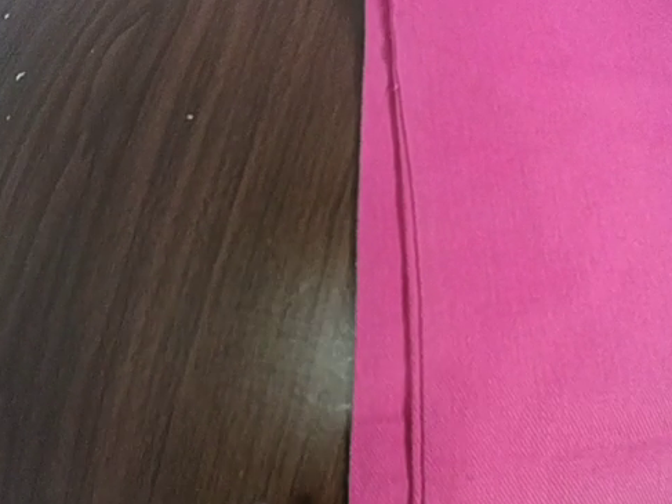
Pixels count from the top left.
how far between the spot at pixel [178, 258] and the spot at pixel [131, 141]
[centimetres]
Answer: 6.5
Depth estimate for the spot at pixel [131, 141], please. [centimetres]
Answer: 18.9
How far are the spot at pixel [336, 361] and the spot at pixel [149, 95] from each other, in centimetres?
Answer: 14.8
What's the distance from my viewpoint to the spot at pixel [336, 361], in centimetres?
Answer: 14.9
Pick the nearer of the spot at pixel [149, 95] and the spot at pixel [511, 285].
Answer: spot at pixel [511, 285]
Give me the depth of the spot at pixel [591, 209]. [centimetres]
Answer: 15.2
